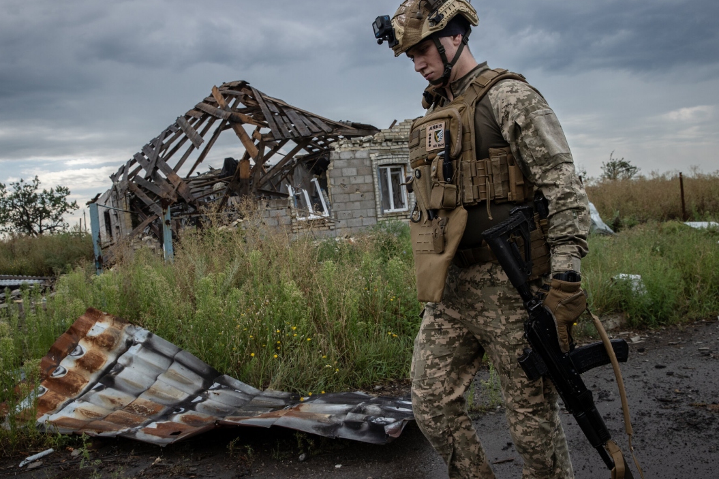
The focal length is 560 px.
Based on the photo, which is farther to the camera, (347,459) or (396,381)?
(396,381)

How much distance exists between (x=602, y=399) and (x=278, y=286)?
2885 millimetres

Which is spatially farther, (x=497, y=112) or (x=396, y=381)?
(x=396, y=381)

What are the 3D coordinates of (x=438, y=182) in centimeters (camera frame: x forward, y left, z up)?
(225, -31, 22)

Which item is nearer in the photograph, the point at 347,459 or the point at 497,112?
the point at 497,112

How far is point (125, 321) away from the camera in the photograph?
446 cm

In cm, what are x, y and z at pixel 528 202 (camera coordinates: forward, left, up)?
(223, -66, 14)

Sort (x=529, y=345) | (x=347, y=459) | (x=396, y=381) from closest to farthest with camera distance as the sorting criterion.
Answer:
(x=529, y=345) < (x=347, y=459) < (x=396, y=381)

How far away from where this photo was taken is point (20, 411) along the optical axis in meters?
3.49

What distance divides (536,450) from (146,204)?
1363 cm

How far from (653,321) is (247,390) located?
14.9 feet

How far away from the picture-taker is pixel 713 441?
3301 mm

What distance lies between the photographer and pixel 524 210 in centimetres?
213

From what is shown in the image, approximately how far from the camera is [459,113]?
223 centimetres

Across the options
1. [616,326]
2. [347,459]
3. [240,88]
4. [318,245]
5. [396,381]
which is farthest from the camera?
[240,88]

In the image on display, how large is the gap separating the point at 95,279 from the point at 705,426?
17.9 ft

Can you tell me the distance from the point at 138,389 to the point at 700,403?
3.93 metres

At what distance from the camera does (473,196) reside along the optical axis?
2.18 meters

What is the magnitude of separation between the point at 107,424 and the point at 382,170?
1317cm

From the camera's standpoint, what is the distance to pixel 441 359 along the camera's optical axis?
2241 millimetres

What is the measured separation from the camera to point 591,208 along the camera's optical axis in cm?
1301

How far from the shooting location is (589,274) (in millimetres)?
6614

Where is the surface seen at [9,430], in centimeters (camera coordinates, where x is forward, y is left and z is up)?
(344, 219, -120)
